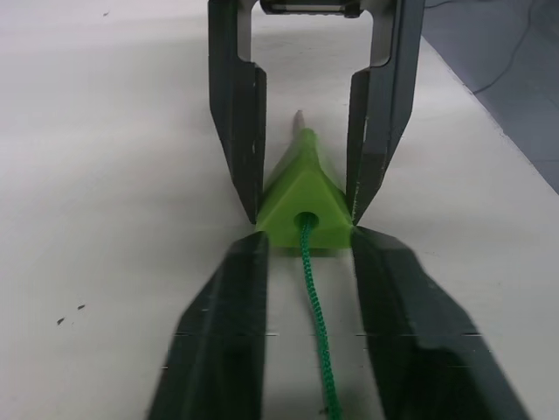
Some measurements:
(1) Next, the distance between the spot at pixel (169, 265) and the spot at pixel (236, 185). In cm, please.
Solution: Approximately 3.5 cm.
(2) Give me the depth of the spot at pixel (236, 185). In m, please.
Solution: Approximately 0.108 m.
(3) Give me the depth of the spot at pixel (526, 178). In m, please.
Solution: Approximately 0.141 m.
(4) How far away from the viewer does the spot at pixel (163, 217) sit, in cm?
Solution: Approximately 12.6 cm.
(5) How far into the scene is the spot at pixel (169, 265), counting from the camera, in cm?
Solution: Approximately 11.4 cm.
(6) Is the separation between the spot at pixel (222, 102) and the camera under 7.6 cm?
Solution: No.
